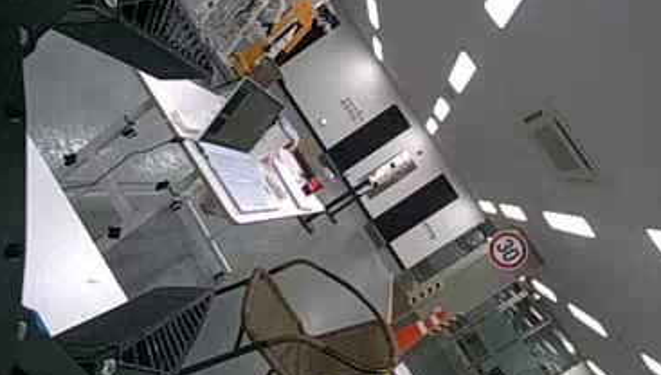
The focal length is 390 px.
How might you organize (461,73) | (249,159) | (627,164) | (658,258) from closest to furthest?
1. (249,159)
2. (627,164)
3. (658,258)
4. (461,73)

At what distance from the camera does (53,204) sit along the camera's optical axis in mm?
471

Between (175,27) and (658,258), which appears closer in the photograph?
(175,27)

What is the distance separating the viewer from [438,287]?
773.0 centimetres

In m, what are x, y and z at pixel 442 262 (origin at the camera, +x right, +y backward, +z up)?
(2.847, -9.831, -1.901)

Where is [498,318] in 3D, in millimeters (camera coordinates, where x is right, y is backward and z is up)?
(4338, -9905, -3384)

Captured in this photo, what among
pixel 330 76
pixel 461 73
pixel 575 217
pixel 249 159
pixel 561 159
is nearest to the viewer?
pixel 249 159

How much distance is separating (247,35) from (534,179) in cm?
453.0

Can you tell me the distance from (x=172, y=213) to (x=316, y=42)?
768.3cm

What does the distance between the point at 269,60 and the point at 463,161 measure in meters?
5.103

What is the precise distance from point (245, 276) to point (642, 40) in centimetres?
280.3

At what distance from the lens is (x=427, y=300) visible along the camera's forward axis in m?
7.741

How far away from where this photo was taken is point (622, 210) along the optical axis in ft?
11.301

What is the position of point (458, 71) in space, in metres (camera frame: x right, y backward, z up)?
(1.715, -5.112, 1.559)

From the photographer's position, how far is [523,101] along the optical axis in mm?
3987

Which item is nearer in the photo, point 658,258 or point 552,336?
point 658,258

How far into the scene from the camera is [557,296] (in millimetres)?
7906

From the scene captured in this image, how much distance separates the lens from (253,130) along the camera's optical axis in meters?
1.368

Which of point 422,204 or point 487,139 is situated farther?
point 422,204

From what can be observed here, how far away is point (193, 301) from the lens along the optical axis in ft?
0.519

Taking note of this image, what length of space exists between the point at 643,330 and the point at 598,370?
4.599 meters

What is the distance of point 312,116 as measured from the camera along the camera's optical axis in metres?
9.261

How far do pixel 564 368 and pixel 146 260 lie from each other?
35.000ft
